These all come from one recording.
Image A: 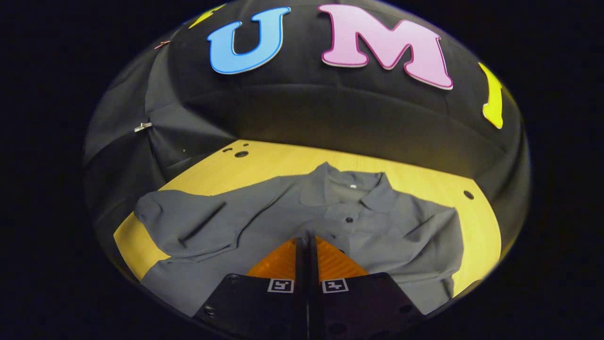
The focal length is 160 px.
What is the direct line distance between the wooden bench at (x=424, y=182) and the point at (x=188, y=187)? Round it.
0.73 m.
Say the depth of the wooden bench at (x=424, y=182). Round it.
0.37 m.
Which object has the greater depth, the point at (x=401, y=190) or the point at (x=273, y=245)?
The point at (x=401, y=190).
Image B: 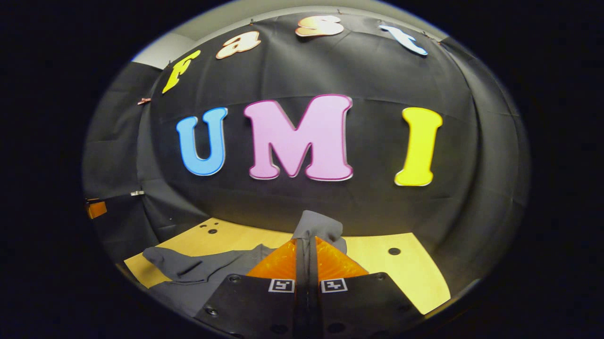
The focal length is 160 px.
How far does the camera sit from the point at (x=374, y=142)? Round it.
0.43 m.
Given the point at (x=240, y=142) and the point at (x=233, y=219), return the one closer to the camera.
The point at (x=240, y=142).
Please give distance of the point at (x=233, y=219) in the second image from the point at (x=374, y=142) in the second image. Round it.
0.74 m.
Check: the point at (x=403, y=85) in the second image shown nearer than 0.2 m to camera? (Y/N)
N.
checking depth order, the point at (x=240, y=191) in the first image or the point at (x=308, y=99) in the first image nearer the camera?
The point at (x=240, y=191) in the first image.
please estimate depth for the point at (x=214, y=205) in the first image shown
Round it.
0.27 m.
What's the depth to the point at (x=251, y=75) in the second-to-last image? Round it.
0.36 m.
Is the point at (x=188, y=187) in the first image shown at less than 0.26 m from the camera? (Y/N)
N.
